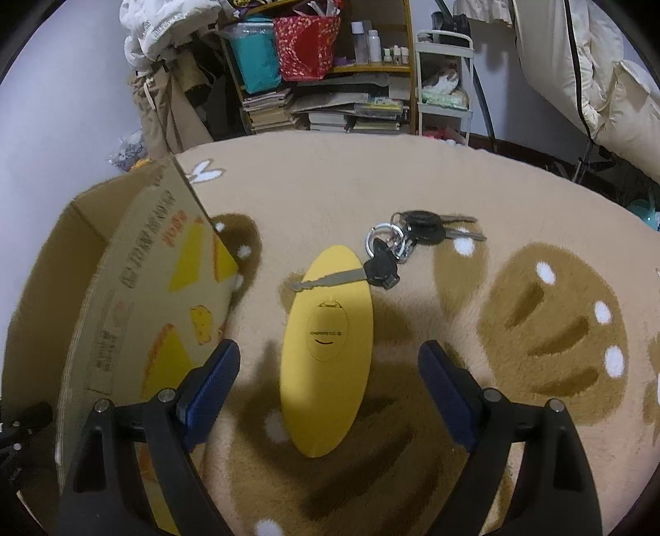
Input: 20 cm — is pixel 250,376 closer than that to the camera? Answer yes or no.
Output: Yes.
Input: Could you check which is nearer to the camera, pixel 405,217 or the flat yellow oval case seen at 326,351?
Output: The flat yellow oval case seen at 326,351.
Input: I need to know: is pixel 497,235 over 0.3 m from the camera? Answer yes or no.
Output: No.
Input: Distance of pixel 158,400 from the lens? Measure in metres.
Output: 0.062 m.
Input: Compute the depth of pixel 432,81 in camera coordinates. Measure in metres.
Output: 0.656 m.
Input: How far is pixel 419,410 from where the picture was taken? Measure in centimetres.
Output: 12.4 cm.
